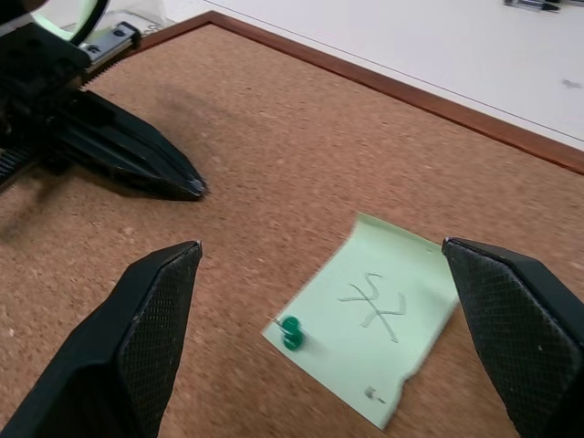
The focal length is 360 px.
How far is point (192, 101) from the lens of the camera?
0.238m

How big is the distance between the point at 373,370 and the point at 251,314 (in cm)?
4.9

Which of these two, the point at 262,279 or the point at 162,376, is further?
the point at 262,279

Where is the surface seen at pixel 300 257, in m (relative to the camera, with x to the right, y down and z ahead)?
(0.006, 0.016, 0.156)

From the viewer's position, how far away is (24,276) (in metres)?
0.153

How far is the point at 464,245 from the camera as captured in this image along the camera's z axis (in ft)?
0.312

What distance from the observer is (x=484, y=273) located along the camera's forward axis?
0.275 feet

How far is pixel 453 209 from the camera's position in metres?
0.172

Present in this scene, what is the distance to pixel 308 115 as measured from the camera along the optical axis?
8.83 inches

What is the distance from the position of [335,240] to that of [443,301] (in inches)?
1.99

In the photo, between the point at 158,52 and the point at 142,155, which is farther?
the point at 158,52

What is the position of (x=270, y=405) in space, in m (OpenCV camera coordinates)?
(-0.005, 0.062, 0.118)

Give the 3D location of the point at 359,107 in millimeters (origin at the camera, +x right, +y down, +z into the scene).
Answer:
(47, -72, 229)

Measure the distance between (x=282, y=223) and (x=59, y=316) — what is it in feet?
0.324

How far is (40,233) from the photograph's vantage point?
0.168 m

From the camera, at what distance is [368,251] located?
0.515 ft

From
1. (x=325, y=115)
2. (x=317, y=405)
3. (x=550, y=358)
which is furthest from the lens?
(x=325, y=115)

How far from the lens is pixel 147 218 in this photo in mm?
172

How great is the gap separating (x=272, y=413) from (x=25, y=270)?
12.3cm

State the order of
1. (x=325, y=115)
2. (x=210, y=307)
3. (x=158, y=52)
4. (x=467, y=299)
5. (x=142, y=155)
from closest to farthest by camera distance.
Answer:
(x=467, y=299), (x=210, y=307), (x=142, y=155), (x=325, y=115), (x=158, y=52)

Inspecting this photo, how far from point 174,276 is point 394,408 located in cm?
8.5

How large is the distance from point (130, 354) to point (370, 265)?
11.0 cm

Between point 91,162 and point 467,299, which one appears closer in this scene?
point 467,299
